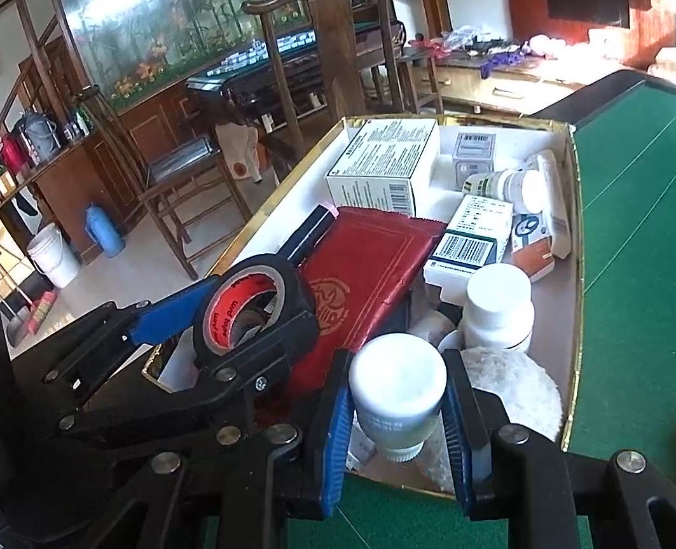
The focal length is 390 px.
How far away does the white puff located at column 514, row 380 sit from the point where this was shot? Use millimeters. 132 millimeters.
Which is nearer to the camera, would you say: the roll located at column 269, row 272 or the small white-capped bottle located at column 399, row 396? The small white-capped bottle.
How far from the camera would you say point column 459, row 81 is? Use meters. 2.121 meters.
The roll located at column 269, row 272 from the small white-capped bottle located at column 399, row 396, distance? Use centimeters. 10.0 centimeters.
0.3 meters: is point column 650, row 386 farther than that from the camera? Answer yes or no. No.
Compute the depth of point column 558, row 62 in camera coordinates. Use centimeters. 170.1 centimeters.
